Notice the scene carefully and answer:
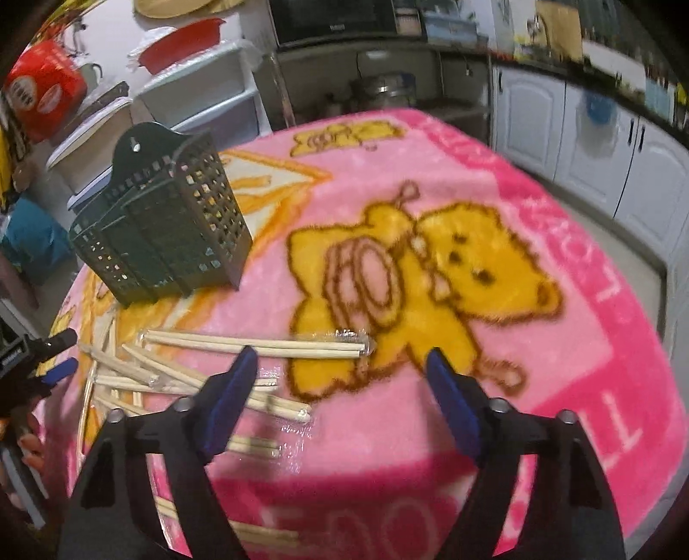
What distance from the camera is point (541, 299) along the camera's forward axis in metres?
0.150

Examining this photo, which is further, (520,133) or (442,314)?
(520,133)

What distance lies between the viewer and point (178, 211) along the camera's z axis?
0.506ft

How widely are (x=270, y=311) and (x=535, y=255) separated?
219mm

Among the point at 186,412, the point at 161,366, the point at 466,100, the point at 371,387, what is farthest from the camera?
the point at 466,100

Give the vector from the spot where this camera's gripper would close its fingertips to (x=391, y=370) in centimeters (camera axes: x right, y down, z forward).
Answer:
(2.7, 1.3, 1.4)

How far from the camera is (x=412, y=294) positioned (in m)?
0.177

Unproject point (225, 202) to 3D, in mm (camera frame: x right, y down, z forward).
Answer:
(-99, -69, 202)

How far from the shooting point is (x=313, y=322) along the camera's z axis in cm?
17.7

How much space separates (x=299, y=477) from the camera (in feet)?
0.359

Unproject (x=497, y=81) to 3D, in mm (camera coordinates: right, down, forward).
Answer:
(826, -1075, 907)

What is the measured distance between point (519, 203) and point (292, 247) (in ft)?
0.772

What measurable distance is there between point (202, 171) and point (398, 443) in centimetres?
21.9

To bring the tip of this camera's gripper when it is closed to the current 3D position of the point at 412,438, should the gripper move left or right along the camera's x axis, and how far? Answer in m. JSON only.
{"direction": "right", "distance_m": 0.035}

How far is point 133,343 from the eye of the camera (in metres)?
0.190

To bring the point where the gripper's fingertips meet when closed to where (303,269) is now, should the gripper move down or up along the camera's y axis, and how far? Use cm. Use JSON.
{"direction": "up", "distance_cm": 4.8}

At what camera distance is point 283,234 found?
0.249 metres

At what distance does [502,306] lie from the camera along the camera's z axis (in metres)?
0.154

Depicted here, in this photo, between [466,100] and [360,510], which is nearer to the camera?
[360,510]

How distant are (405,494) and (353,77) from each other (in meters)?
1.414

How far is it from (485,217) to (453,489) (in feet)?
0.718

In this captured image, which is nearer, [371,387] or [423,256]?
[371,387]

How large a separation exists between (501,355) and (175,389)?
21.5 cm

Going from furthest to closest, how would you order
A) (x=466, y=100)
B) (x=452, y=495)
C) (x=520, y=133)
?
(x=466, y=100) → (x=520, y=133) → (x=452, y=495)

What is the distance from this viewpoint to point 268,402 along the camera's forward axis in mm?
134

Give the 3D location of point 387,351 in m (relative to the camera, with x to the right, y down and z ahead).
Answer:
(0.027, 0.040, 0.152)

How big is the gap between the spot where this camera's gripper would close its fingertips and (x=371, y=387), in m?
0.028
